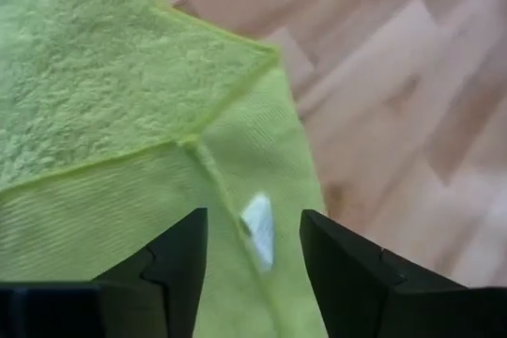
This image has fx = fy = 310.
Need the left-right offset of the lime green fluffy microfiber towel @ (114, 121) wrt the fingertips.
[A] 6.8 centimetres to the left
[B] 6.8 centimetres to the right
A
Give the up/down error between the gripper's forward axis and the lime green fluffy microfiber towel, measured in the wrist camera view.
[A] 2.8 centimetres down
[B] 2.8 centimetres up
B
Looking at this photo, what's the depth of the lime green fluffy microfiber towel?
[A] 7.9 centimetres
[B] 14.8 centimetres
B
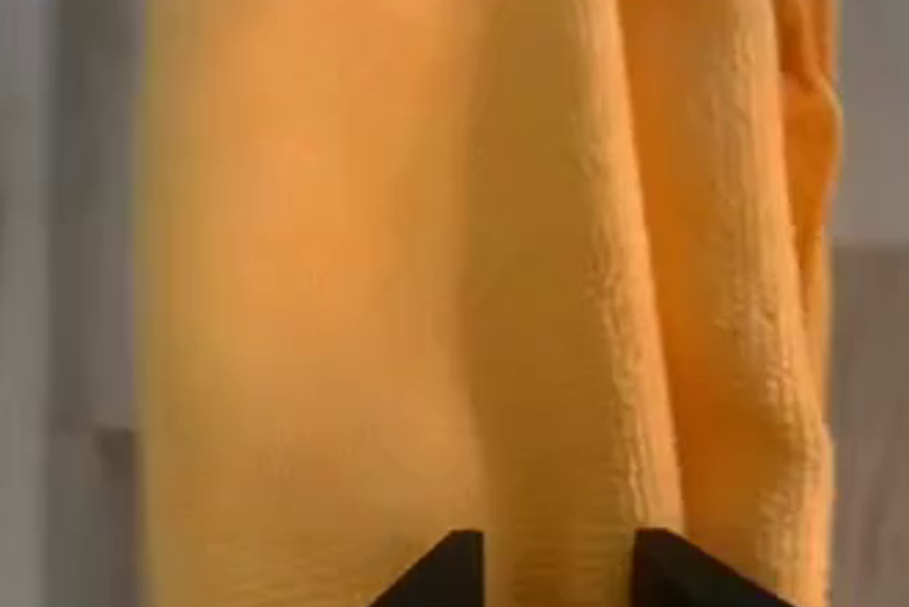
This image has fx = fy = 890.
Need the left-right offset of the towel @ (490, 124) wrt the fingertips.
0.9 centimetres to the left
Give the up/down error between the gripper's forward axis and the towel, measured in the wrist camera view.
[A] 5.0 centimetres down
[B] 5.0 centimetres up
B
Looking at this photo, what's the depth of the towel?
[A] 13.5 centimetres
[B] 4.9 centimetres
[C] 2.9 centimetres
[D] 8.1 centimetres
A
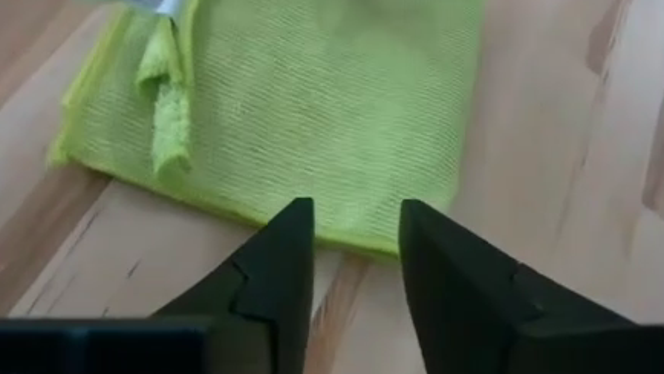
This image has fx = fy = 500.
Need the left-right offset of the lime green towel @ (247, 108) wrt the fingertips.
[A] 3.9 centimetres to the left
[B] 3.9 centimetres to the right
A
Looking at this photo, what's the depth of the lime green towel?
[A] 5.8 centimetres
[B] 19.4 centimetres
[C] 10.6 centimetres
B
